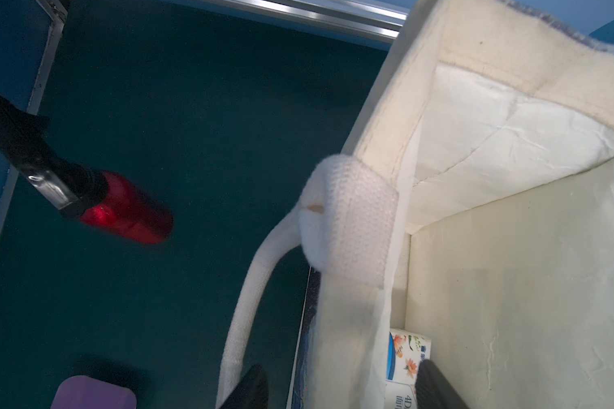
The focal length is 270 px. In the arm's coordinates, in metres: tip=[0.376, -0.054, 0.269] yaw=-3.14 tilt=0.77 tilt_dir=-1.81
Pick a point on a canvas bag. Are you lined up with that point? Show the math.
Canvas bag: pixel (531, 166)
Going straight down, the gripper lands at: (295, 312)
Error right in the picture ≈ 0.130 m
Error up in the picture ≈ 0.094 m
Picture right, in the arm's axes = (cos(yaw), sin(yaw)) = (cos(-3.14), sin(-3.14)) = (-1.000, -0.002)
Picture up, in the arm's axes = (-sin(yaw), cos(yaw)) = (0.002, -1.000)
Move = error right × picture right + error up × picture up = 0.130 × (-1.000, -0.002) + 0.094 × (0.002, -1.000) = (-0.130, -0.094) m
Target = tip + move = (0.376, -0.054) + (-0.130, -0.094) = (0.246, -0.148) m
Distance to move = √((-0.130)² + (-0.094)²) = 0.160 m
Lined up (within 0.02 m)? 0.160 ≥ 0.02, so no
